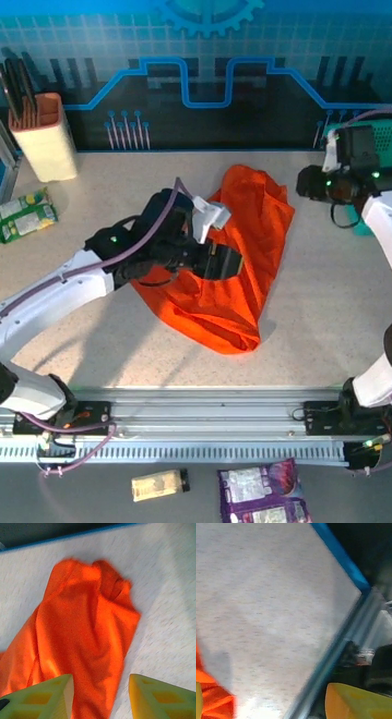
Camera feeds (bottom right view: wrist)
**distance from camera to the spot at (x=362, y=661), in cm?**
54.7 cm

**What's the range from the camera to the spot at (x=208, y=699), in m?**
0.299 m

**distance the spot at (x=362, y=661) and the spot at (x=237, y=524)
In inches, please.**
15.5 in

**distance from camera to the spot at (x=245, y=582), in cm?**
40.5 cm

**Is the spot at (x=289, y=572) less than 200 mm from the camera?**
No

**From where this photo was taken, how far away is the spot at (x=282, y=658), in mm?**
414 mm

